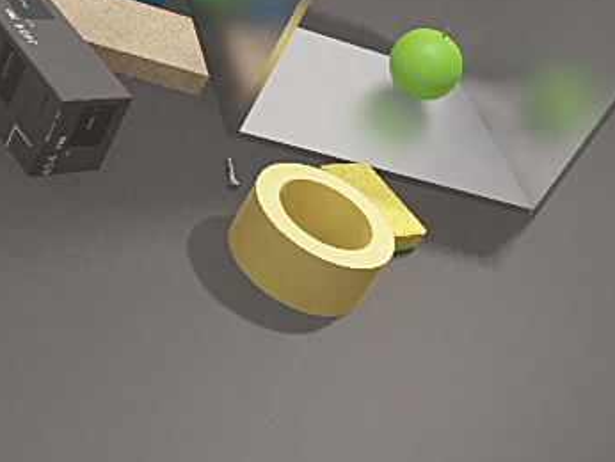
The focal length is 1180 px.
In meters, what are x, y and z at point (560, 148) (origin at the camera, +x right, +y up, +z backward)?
(0.232, 0.076, -1.084)

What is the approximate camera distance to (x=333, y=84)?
3.632 ft

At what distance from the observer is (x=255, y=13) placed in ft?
3.159

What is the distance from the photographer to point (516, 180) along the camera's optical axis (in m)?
1.133

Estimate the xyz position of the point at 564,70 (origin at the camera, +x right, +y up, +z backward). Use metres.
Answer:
(0.240, 0.150, -1.102)

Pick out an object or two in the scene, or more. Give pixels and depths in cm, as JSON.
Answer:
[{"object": "box", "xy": [36, 80], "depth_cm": 77.9}]

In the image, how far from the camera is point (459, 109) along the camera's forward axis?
1.199 metres

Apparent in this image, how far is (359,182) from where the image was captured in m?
0.954

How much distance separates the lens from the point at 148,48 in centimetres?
96.2

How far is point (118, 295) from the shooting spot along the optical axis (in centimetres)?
74.9

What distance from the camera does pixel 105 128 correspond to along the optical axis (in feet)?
2.662
